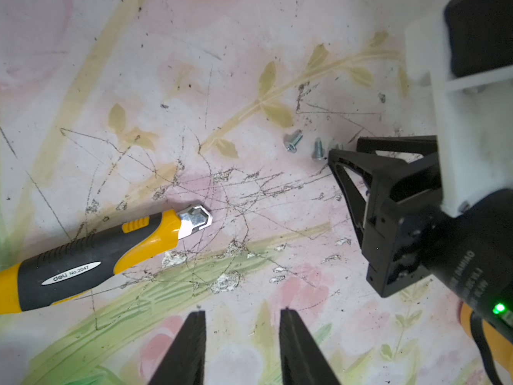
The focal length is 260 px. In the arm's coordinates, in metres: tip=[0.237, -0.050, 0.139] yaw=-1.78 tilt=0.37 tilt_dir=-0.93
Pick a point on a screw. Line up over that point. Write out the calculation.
Screw: at (290, 144)
Spot straight below the gripper: (206, 217)
Offset right in the picture ≈ 0.070 m
Offset up in the picture ≈ 0.054 m
Picture right, in the arm's axes = (cos(yaw), sin(yaw)) = (cos(-1.78), sin(-1.78)) = (-0.208, -0.978)
Picture up, in the arm's axes = (-sin(yaw), cos(yaw)) = (0.978, -0.208)
Move = offset right · picture right + offset up · picture up = 0.070 · (-0.208, -0.978) + 0.054 · (0.978, -0.208) = (0.038, -0.080) m
Goal = tip + move = (0.237, -0.050) + (0.038, -0.080) = (0.275, -0.130) m
Length of the move = √(0.038² + (-0.080)²) = 0.089 m
Lined up before the move (within 0.02 m)? 0.089 ≥ 0.02, so no
